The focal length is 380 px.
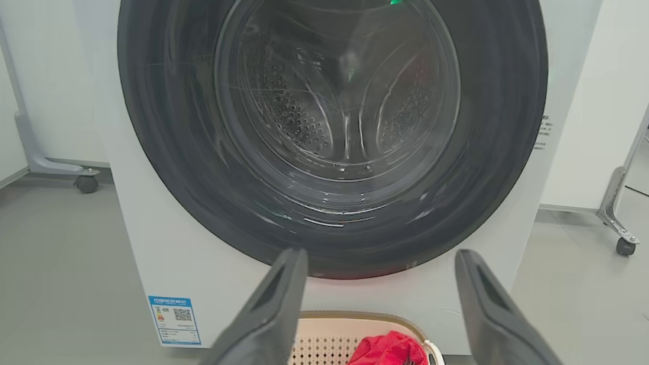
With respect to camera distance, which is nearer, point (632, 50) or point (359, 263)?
point (359, 263)

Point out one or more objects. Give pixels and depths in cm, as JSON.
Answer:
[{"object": "door", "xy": [334, 98], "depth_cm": 49.2}]

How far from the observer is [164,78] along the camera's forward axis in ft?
1.465

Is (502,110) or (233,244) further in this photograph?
(233,244)

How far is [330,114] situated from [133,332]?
0.540m

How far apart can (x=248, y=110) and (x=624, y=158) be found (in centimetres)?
107.0

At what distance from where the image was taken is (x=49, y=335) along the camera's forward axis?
709mm

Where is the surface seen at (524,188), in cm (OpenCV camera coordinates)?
(26.2, 0.9, 46.0)

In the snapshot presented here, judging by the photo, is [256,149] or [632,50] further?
[632,50]

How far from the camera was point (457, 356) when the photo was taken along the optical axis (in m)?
0.631

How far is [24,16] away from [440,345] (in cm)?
117.6

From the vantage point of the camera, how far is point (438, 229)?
45.8cm

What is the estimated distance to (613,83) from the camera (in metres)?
0.880

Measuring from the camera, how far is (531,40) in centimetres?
35.8

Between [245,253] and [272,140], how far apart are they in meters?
0.152

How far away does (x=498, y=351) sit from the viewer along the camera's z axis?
6.9cm

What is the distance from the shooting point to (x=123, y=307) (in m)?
0.773

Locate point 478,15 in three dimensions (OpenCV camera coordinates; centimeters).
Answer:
(15.6, -17.1, 36.8)
